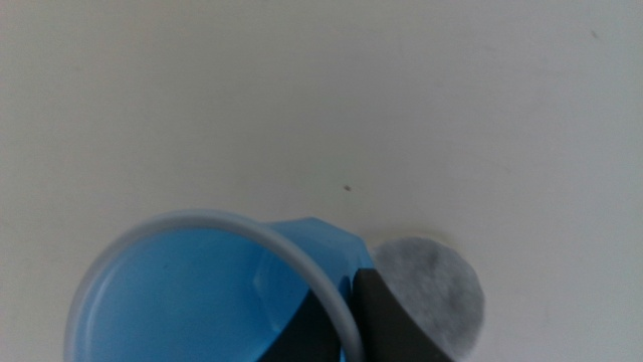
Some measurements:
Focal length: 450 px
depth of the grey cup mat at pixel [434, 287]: 28.4 cm.
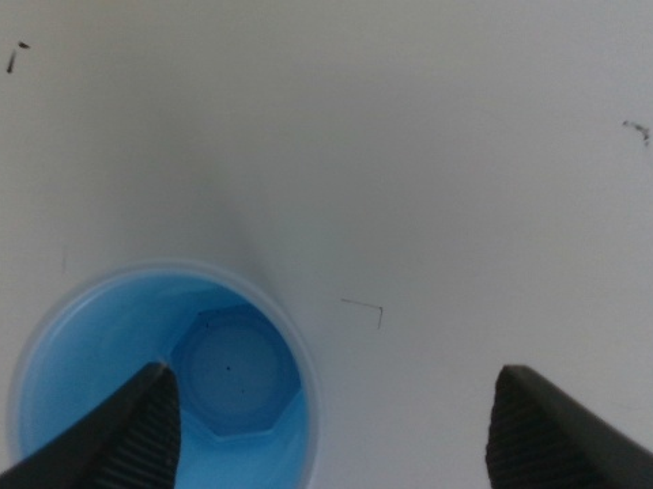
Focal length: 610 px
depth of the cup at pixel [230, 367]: 21.1 cm.
